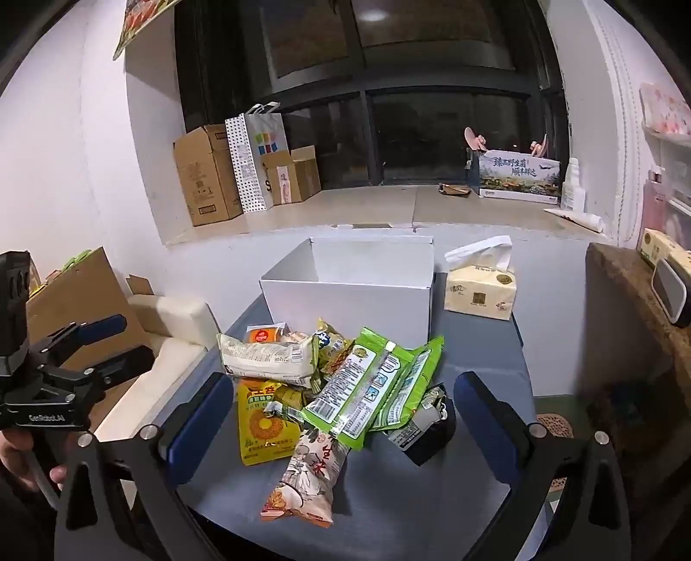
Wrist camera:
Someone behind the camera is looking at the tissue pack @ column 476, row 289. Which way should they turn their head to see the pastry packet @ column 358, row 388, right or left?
left
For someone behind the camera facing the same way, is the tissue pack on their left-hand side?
no
